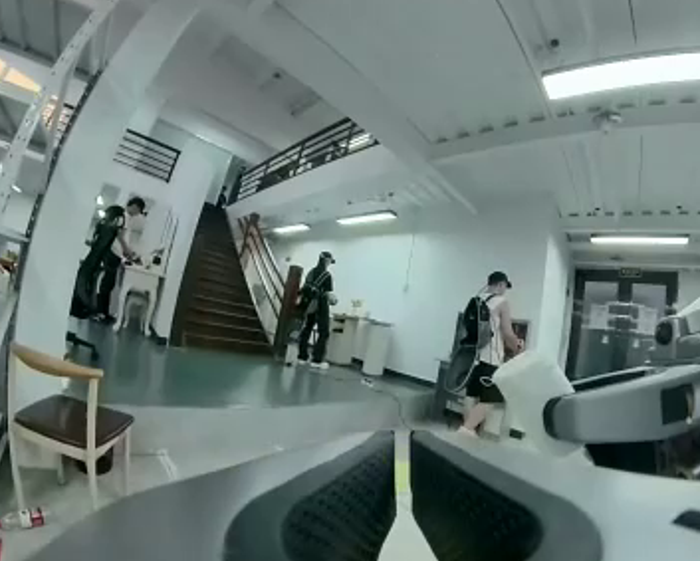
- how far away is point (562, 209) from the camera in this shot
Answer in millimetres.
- about 3204 mm
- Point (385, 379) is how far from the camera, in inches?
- about 142.7 in
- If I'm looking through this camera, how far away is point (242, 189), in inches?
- about 259.5 in
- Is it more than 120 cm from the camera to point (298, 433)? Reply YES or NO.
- YES
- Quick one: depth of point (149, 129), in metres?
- about 5.467 m
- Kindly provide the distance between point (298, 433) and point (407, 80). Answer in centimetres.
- about 281.0 cm
